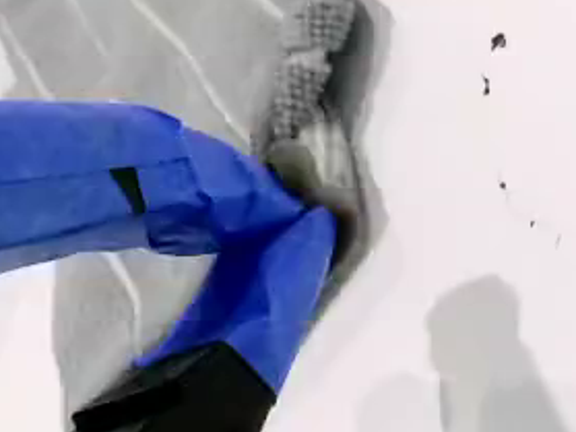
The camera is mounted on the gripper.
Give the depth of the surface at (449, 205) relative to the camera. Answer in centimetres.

The camera is 16.1 cm from the surface at (449, 205).

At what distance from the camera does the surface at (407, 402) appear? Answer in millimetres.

It's 159 mm away.

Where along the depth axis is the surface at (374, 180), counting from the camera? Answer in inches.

7.0 in from the camera.

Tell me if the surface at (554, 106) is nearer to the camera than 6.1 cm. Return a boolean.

False

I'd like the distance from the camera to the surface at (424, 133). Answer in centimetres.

It's roughly 17.0 cm from the lens.

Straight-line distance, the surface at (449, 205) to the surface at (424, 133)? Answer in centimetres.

Approximately 1.6 cm.

